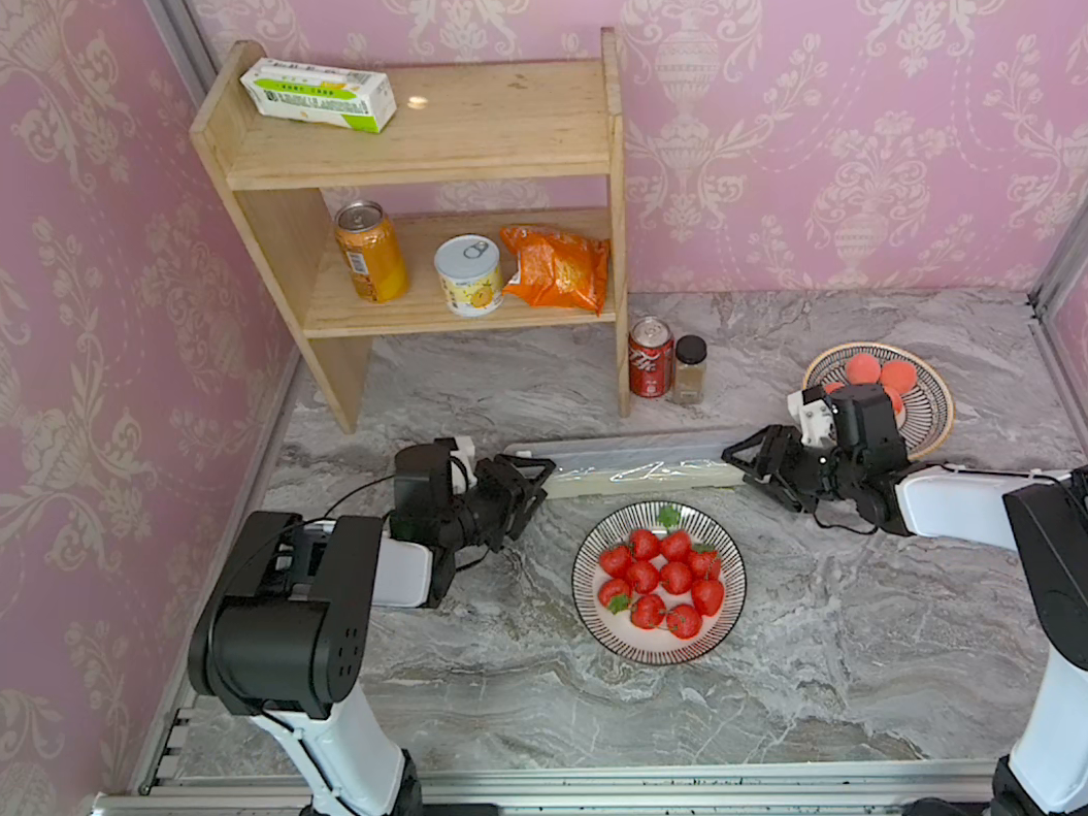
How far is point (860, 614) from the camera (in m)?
0.90
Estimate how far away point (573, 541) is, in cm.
96.5
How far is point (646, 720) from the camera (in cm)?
83.1
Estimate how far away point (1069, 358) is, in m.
1.21
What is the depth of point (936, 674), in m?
0.86
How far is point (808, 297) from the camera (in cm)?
123.5
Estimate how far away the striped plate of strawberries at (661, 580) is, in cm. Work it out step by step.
Opposite edges: (573, 580), (749, 580)
Physical size ~ 20.6 cm
Size in pixels = 749 - 573 = 176 px
Focal length ~ 770 px
Distance from the camera = focal length * physical size / size in pixels = 770 * 20.6 / 176 = 90.1 cm
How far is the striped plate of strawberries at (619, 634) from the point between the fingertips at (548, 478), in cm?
21.0
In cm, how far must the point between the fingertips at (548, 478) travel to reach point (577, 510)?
6.4
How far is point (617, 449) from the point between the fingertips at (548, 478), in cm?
9.4
